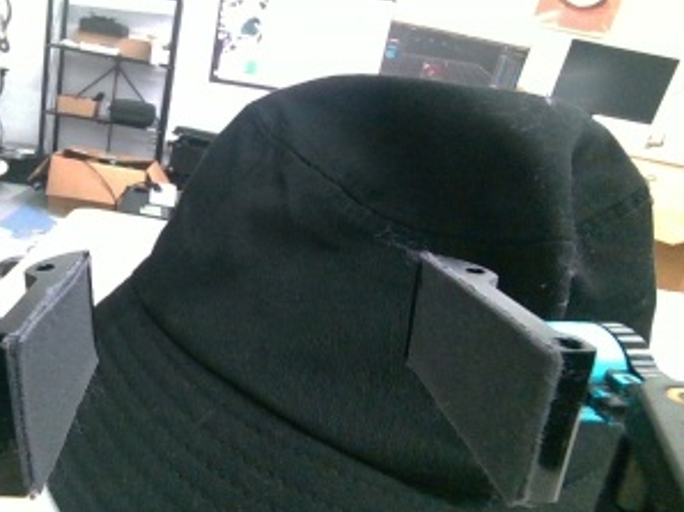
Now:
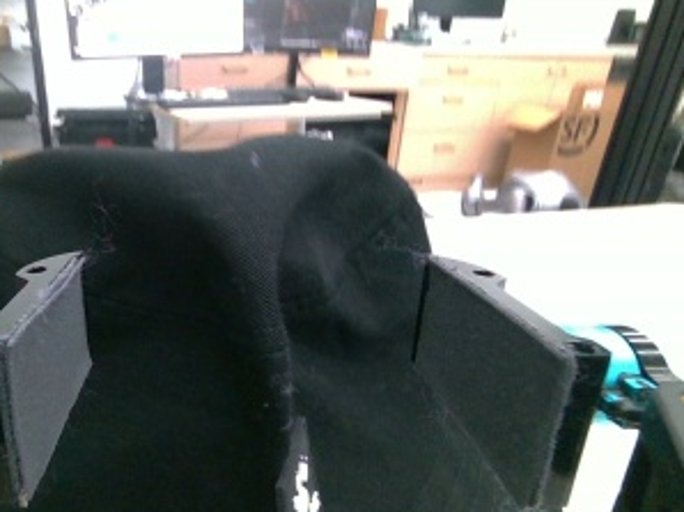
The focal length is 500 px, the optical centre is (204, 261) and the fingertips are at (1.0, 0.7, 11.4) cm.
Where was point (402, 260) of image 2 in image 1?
[625, 241]
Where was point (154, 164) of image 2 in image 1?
[458, 89]
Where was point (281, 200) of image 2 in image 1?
[572, 131]
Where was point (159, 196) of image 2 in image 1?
[462, 113]
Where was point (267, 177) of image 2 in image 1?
[561, 113]
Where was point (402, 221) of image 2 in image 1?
[634, 206]
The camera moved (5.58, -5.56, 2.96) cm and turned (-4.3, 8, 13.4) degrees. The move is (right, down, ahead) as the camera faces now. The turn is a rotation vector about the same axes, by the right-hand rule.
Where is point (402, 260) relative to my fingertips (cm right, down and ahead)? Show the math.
Same point in image 1: (625, 241)
Lens distortion: small
With the camera's turn undone = (625, 241) rotated by (4.3, -8, -13.4) degrees = (504, 126)
Parallax in y = 126 - 260 = -134 px
Pixels from centre = 126 - 261 = -135 px
Depth = (focal length * move down - pixels from centre * move ahead) / parallax = (500 * (-5.56) - (-135) * 2.96) / (-134) = (-2780 - (-399.6)) / (-134) = -2380.4 / (-134) = 17.8 cm
Right of the camera = (x - centre x) * depth / focal length = (402 - 204) * 17.8 / 500 = 7.0 cm
Down from the camera = (y - centre y) * depth / focal length = (260 - 261) * 17.8 / 500 = 0.0 cm
From the fingertips = (right, down, depth) - fingertips = (7.0, 0.0, 17.8) - (1.0, 0.7, 11.4) = (6.0, -0.7, 6.4) cm
Is that point where the fingertips would close? no
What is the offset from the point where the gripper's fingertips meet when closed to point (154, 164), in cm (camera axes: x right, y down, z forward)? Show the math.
Same point in image 1: (458, 89)
Lens distortion: small
With the camera's turn undone = (458, 89) rotated by (4.3, -8, -13.4) degrees = (334, 11)
Parallax in x = 334 - 154 = 180 px
Pixels from centre = 334 - 204 = 130 px
Depth = (focal length * move right - pixels from centre * move ahead) / parallax = (500 * 5.58 - 130 * 2.96) / 180 = (2790 - 384.8) / 180 = 2405.2 / 180 = 13.4 cm
Right of the camera = (x - centre x) * depth / focal length = (154 - 204) * 13.4 / 500 = -1.3 cm
Down from the camera = (y - centre y) * depth / focal length = (164 - 261) * 13.4 / 500 = -2.6 cm
From the fingertips = (right, down, depth) - fingertips = (-1.3, -2.6, 13.4) - (1.0, 0.7, 11.4) = (-2.3, -3.3, 2.0) cm
Is that point where the fingertips would close? no
